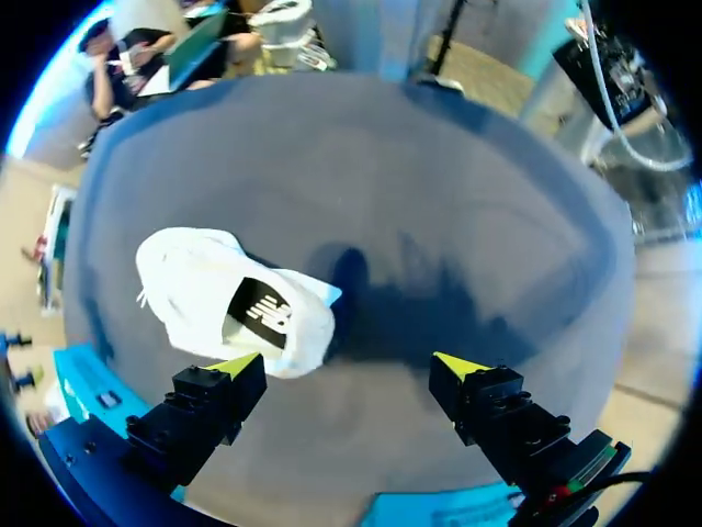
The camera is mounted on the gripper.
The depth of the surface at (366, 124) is 26.7 centimetres.
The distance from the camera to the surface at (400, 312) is 25.3 centimetres.
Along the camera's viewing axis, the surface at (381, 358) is 25.0 centimetres out.
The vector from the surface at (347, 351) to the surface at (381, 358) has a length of 4.0 centimetres.
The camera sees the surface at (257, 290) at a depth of 22.1 centimetres.
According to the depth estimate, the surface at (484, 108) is 26.3 centimetres from the camera.
